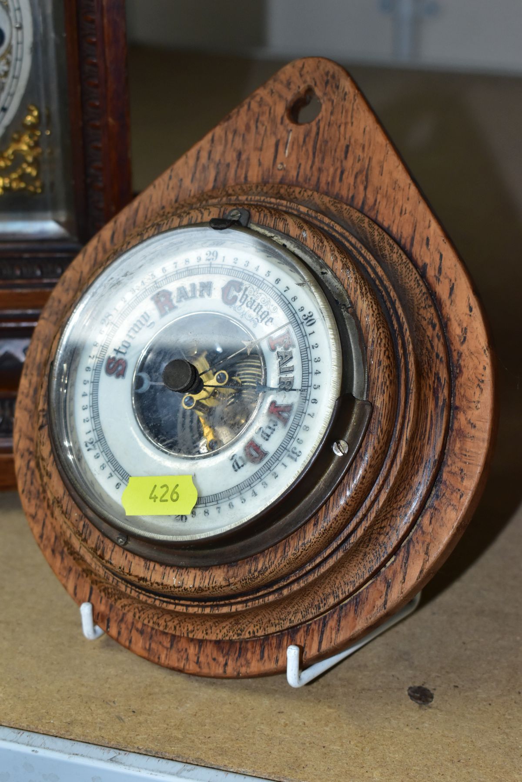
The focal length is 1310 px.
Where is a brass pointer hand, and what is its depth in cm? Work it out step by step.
Position in the image: (245, 348)
Endpoints: (199, 375), (289, 321)
Apparent span = √((289 − 199)² + (375 − 321)²) = 105 px
True span ≈ 3.7 cm
Depth = focal length × true span / apparent span = 1310 × 3.7 / 105 = 46.2 cm
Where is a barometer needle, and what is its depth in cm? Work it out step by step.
Position in the image: (249, 388)
Endpoints: (203, 386), (301, 389)
Apparent span = √((301 − 203)² + (389 − 386)²) = 98 px
True span ≈ 3.4 cm
Depth = focal length × true span / apparent span = 1310 × 3.4 / 98 = 45.4 cm
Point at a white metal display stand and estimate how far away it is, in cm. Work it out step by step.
Position in the image: (291, 651)
Endpoints: (85, 634), (404, 617)
Apparent span = √((404 − 85)² + (634 − 617)²) = 319 px
True span ≈ 11.8 cm
Depth = focal length × true span / apparent span = 1310 × 11.8 / 319 = 48.5 cm
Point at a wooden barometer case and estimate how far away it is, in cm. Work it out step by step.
Position in the image: (259, 392)
Endpoints: (184, 668), (343, 73)
Apparent span = √((343 − 184)² + (668 − 73)²) = 616 px
True span ≈ 21.9 cm
Depth = focal length × true span / apparent span = 1310 × 21.9 / 616 = 46.6 cm
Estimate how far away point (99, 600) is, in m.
0.496
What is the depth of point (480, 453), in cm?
45.1
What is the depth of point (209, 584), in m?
0.455
